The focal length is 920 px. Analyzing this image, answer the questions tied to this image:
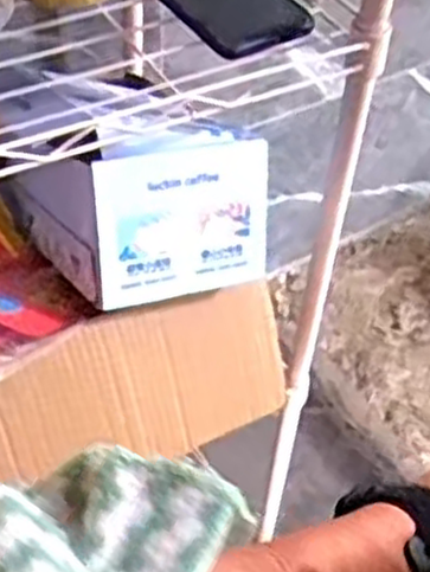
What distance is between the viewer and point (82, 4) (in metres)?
0.634

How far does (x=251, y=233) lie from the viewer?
0.650 metres

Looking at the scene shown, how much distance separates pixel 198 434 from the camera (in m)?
0.697

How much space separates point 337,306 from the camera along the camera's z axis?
4.777 ft

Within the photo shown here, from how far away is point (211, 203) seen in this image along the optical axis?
623 millimetres

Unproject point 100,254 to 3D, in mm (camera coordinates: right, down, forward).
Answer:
(-75, -20, 603)

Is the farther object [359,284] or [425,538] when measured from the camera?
[359,284]

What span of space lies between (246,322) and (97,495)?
1.474 feet

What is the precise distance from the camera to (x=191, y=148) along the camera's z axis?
23.69 inches

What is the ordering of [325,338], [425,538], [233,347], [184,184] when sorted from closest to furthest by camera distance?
[425,538] < [184,184] < [233,347] < [325,338]

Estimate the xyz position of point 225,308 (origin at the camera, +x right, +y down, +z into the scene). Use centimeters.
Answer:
(0.8, 1.7, 68.1)

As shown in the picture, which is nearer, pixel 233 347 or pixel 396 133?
pixel 233 347

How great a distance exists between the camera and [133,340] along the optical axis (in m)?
0.660

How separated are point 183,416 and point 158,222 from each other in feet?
0.533

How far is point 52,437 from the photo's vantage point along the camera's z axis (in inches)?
24.94

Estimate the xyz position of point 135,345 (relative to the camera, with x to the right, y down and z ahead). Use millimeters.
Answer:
(-57, 43, 662)

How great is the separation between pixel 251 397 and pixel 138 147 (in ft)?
0.764

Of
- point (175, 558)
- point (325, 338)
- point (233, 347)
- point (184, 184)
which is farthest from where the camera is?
point (325, 338)

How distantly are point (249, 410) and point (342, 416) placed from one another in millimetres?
691

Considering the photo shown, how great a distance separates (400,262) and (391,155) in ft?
0.623

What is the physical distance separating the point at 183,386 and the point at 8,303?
147 millimetres

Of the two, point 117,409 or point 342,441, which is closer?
point 117,409

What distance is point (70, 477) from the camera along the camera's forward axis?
266 millimetres
